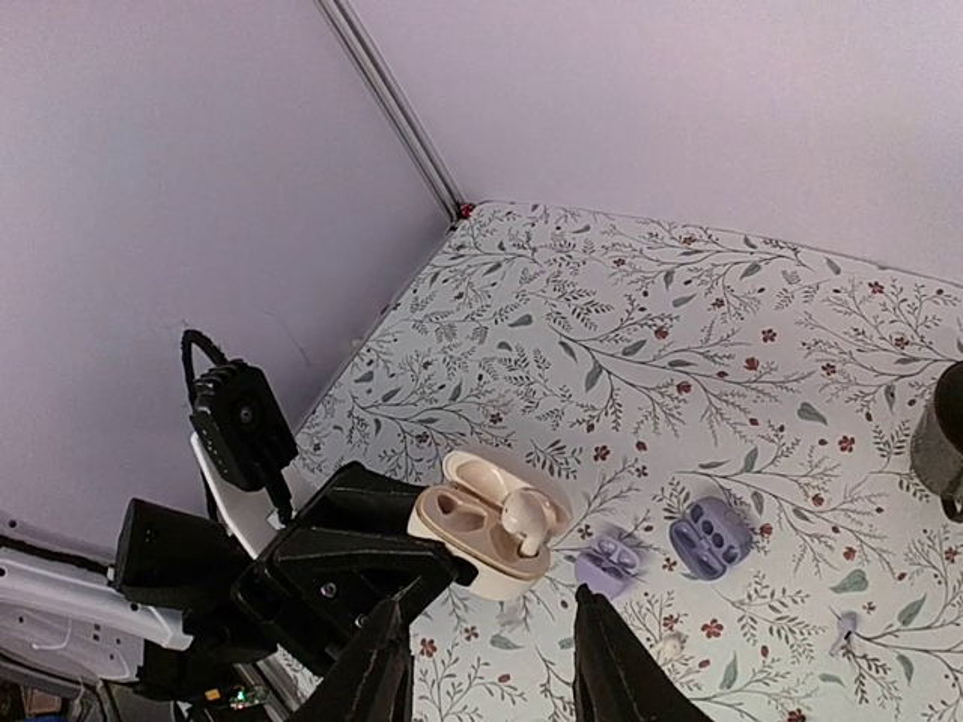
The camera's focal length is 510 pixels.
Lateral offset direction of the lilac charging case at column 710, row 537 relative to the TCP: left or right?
Right
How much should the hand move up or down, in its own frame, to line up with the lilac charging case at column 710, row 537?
Down by 20.1 centimetres
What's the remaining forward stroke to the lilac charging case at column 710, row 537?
About 20.9 centimetres
